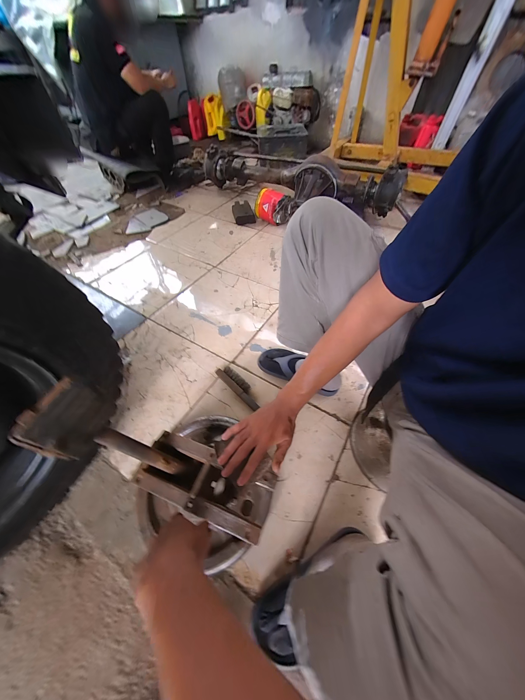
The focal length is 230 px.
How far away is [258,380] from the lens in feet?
2.32

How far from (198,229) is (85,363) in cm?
111.0

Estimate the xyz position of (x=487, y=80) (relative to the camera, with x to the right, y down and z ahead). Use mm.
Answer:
(1328, -1589, 1347)

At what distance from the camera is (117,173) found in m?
1.42

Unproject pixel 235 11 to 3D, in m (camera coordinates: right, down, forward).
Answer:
(-0.174, -2.200, 1.483)

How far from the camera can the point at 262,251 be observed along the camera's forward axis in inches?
46.29

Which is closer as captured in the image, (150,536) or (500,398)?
(500,398)

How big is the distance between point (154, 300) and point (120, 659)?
93.6 centimetres

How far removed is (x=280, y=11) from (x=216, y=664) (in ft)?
9.11

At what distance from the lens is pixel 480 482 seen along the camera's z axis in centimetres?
19.6

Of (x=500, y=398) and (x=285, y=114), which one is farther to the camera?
(x=285, y=114)

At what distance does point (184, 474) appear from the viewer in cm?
42.8

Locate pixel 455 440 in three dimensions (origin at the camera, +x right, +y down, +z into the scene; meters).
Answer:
(0.193, 0.090, 0.228)

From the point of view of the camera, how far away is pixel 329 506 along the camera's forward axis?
50.6cm

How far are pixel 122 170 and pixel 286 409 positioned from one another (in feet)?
5.73

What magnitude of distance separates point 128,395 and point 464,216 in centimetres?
81.3

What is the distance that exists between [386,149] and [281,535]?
6.535ft

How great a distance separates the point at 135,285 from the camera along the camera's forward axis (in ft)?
3.32

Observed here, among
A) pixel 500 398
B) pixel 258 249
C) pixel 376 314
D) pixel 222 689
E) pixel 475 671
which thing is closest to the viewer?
pixel 475 671

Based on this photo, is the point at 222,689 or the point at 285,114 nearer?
the point at 222,689

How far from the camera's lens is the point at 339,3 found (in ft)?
4.55

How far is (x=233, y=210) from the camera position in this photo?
52.75 inches

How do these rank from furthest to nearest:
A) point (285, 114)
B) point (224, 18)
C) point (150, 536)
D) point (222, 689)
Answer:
point (285, 114)
point (224, 18)
point (150, 536)
point (222, 689)
